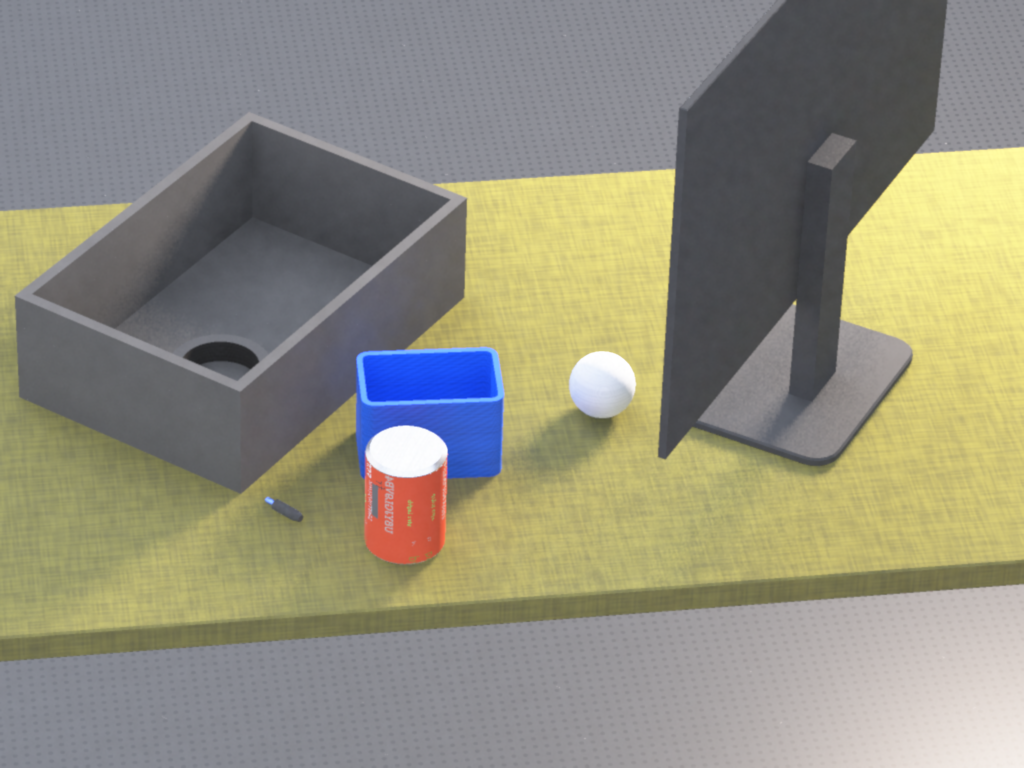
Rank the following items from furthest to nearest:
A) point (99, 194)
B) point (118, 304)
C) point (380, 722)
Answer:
point (99, 194), point (380, 722), point (118, 304)

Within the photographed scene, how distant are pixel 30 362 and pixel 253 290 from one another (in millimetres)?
279

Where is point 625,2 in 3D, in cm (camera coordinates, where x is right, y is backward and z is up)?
(15.2, -613.9, 51.0)

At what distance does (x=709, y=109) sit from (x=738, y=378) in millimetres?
519

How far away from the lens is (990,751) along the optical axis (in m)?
4.96

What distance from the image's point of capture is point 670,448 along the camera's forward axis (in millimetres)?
4150

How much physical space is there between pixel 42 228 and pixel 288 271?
0.26 metres

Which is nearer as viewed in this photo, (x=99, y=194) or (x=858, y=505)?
(x=858, y=505)

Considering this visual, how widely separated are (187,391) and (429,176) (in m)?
1.59

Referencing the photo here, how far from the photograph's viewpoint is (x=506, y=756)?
4.93m

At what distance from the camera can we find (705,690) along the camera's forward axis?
5025 millimetres

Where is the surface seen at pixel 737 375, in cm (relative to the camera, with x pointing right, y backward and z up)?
(21.8, -443.3, 0.8)

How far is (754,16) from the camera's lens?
612.1 cm

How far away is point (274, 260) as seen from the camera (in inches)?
180.10

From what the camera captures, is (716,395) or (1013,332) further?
(1013,332)

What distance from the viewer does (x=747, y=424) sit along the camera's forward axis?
172.11 inches

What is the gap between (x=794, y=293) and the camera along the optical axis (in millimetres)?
4338

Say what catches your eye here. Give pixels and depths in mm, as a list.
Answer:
- bin (435, 403): 4253 mm
- can (405, 495): 4150 mm
